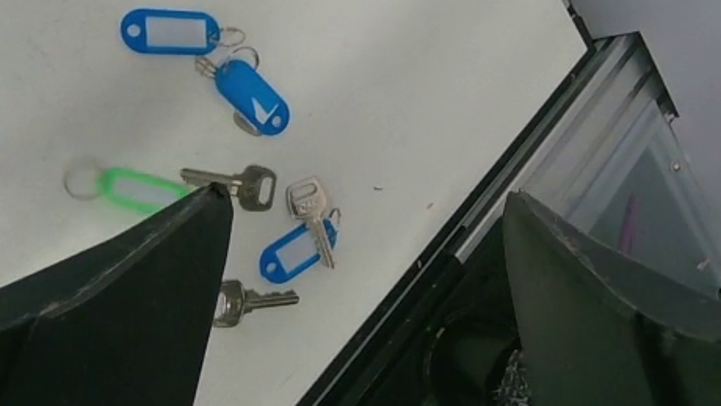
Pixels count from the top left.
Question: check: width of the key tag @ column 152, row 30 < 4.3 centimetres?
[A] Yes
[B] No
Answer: [A] Yes

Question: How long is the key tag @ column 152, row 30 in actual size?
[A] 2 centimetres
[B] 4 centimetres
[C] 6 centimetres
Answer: [C] 6 centimetres

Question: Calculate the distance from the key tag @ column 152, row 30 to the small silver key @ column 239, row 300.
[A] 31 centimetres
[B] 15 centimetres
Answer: [B] 15 centimetres

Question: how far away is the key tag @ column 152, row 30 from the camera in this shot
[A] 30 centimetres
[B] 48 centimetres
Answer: [A] 30 centimetres

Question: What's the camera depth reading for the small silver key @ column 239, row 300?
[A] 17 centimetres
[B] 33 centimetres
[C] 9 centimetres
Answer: [B] 33 centimetres

